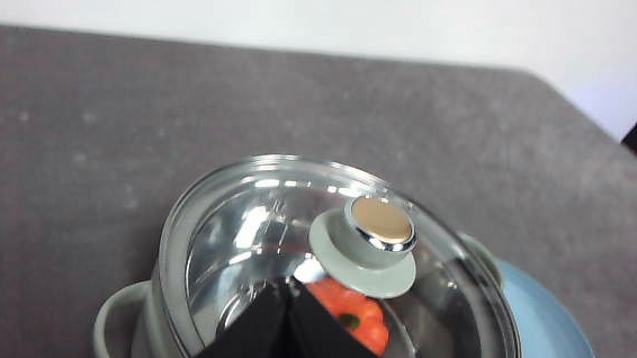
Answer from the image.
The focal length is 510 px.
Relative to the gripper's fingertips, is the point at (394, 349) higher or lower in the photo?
lower
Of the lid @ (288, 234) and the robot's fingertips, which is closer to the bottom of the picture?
the robot's fingertips
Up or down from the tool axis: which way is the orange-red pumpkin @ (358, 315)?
down
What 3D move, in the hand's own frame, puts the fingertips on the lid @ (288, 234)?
3 millimetres to the right, then 106 millimetres down, then 258 millimetres forward
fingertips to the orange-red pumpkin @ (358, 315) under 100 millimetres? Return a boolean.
false
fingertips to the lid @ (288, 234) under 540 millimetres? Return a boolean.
true
